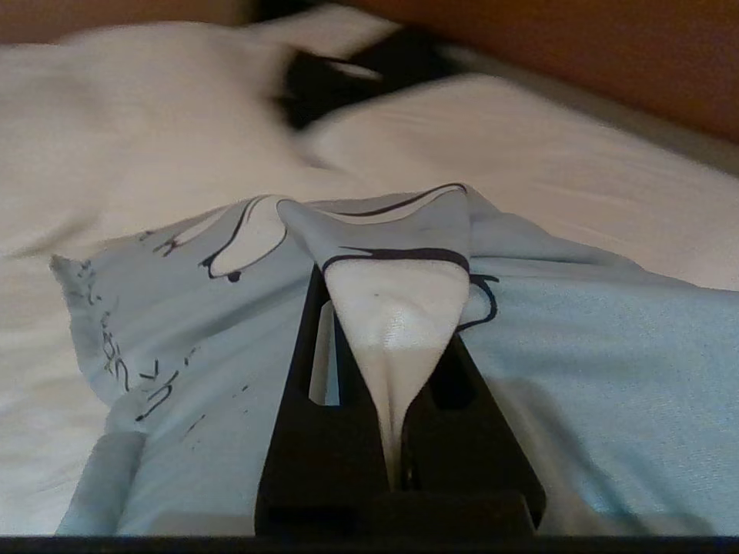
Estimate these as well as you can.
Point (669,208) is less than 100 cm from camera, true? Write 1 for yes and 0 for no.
1

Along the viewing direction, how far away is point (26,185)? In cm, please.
87.6 cm

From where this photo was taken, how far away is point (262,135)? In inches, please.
38.7 in

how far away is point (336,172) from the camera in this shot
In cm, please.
98.2 cm

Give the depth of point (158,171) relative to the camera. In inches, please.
34.8 in

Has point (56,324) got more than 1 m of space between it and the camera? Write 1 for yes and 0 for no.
0

